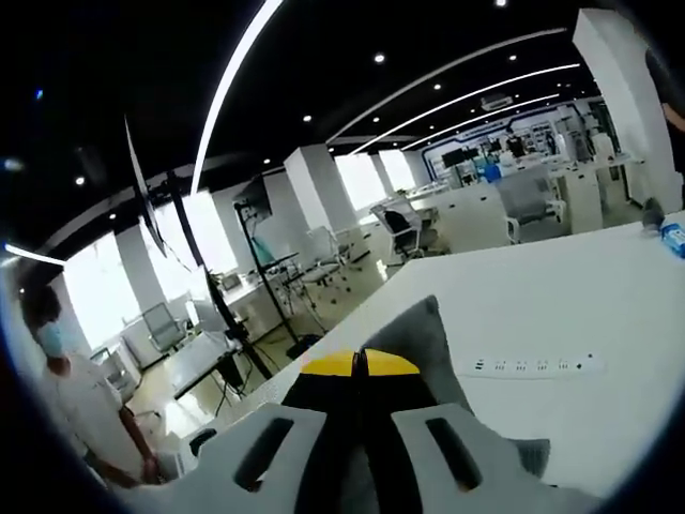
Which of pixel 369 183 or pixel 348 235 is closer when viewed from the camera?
pixel 348 235

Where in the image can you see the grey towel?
(423, 332)

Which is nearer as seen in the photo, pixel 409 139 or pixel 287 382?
pixel 287 382

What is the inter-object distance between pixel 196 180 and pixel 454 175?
5.580 m

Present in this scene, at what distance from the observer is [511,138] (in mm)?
4039

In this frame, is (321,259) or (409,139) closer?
(321,259)

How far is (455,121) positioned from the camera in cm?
473.1

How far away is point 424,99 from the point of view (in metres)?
3.905

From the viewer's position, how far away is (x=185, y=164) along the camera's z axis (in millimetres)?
2792

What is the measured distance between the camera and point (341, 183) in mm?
4753

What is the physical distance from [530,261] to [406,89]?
3918 millimetres

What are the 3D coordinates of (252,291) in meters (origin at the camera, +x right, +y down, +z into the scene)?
(-0.950, 0.389, 1.960)

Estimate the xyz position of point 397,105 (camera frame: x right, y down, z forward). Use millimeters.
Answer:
(927, -3044, 4021)

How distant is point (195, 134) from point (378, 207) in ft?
9.019

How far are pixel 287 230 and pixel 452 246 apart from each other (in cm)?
350.0

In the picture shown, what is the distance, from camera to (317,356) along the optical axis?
23.43 inches

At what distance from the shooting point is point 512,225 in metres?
1.561

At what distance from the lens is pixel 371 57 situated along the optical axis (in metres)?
2.231
